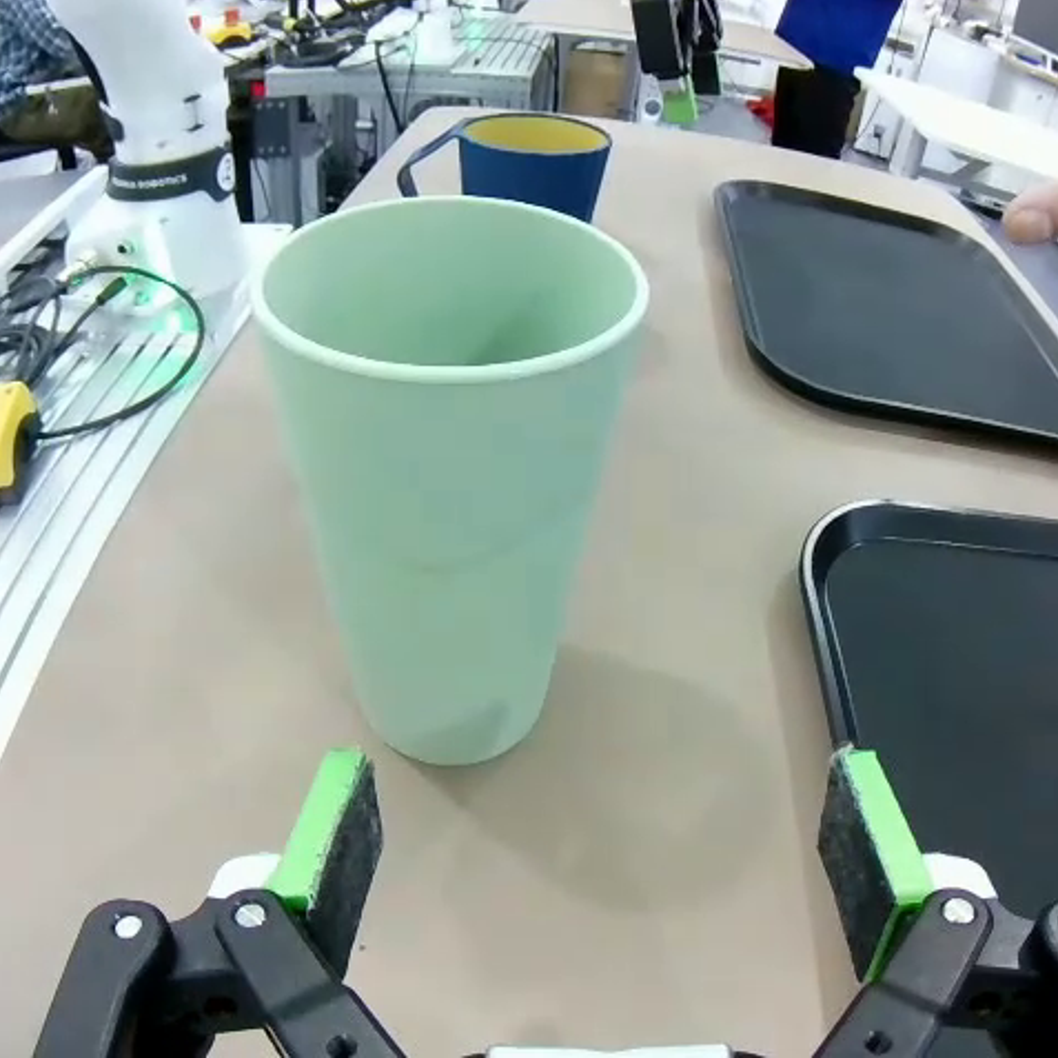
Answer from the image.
Relative to the tall mint-green tumbler, does the dark blue mug belong to the background or the foreground of the shot? the background
If y coordinates were measured upward from the bottom edge of the photo, which of the tall mint-green tumbler or the dark blue mug would have the smaller y? the tall mint-green tumbler
In pixel coordinates where y counts downward from the top row, which of the tall mint-green tumbler or the dark blue mug has the larger y value? the tall mint-green tumbler
